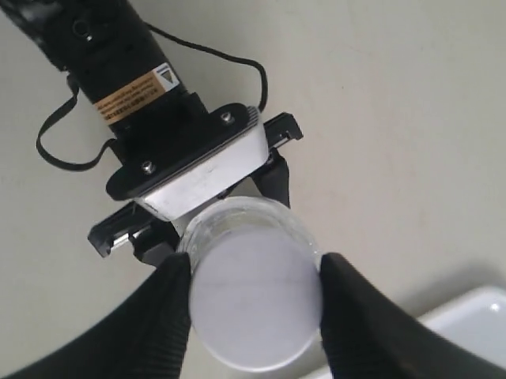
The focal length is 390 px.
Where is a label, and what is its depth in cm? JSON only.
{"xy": [160, 80], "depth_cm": 24.4}
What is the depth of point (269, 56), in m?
0.38
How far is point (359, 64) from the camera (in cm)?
37.5
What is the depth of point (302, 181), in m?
0.35
